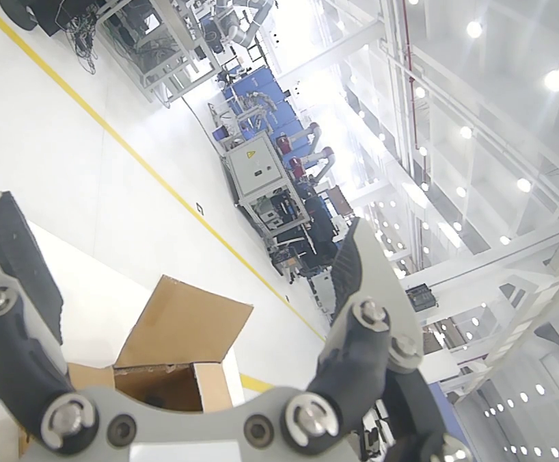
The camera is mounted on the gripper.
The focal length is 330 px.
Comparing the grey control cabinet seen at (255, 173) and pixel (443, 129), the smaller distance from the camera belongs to the grey control cabinet seen at (255, 173).
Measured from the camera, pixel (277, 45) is six hundred fifty-four centimetres away.
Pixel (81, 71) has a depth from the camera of two hundred seven centimetres.
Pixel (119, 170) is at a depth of two hundred seven centimetres.
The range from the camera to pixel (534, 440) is seven hundred eleven centimetres.
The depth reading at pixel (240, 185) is five hundred fourteen centimetres.
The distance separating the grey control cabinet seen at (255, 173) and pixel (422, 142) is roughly four hundred twenty-seven centimetres.
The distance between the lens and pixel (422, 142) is seven hundred fifty-eight centimetres.
